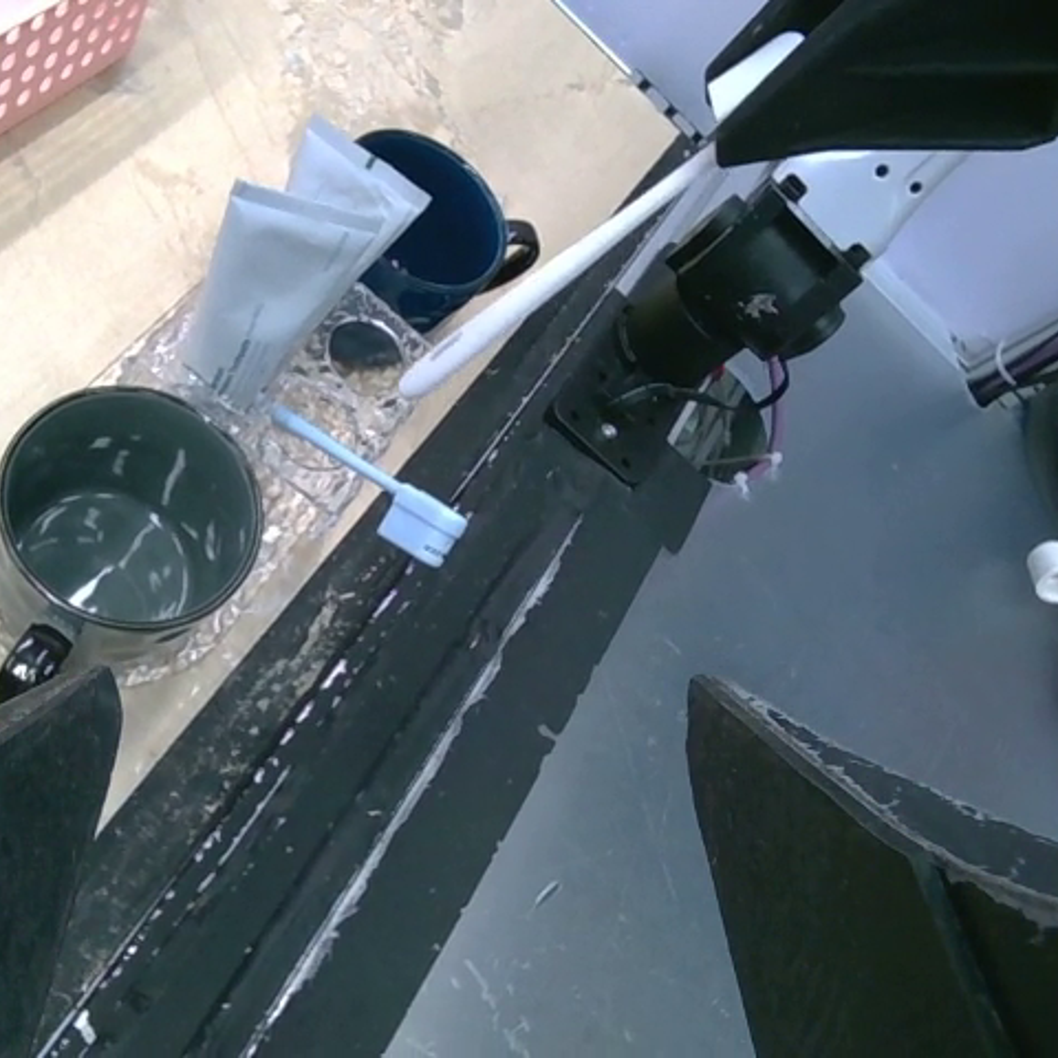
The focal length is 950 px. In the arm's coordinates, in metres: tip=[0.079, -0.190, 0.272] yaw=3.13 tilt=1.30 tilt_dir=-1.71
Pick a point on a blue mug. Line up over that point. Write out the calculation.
Blue mug: at (463, 252)
Where the gripper would land: (116, 854)
Gap right in the image ≈ 0.120 m
Gap up in the image ≈ 0.295 m
Image right, in the arm's axes = (cos(yaw), sin(yaw)) = (cos(3.13), sin(3.13)) = (-1.000, 0.012)
Image up, in the arm's axes = (-sin(yaw), cos(yaw)) = (-0.012, -1.000)
Move = gap right × image right + gap up × image up = 0.120 × (-1.000, 0.012) + 0.295 × (-0.012, -1.000) = (-0.124, -0.294) m
Target = tip + move = (0.079, -0.190) + (-0.124, -0.294) = (-0.045, -0.484) m
Length of the move = √((-0.124)² + (-0.294)²) = 0.319 m
Lined up already (within 0.02 m)? 0.319 ≥ 0.02, so no
